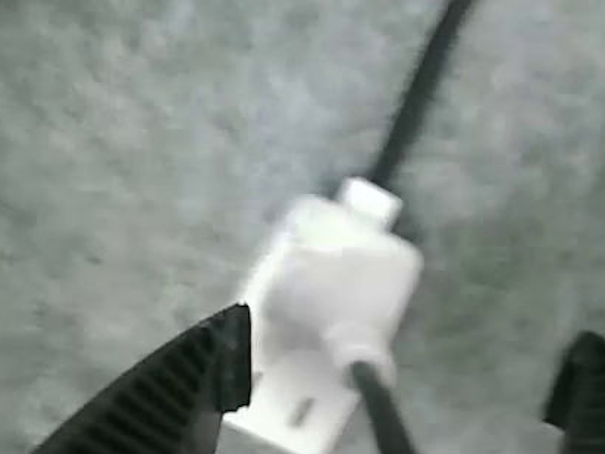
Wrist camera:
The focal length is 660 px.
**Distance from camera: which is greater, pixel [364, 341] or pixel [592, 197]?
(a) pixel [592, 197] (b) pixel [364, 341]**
a

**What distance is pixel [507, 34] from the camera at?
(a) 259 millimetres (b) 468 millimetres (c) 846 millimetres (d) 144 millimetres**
d

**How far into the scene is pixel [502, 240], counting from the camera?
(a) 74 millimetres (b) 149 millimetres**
b

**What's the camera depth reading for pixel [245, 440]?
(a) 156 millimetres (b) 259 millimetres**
a

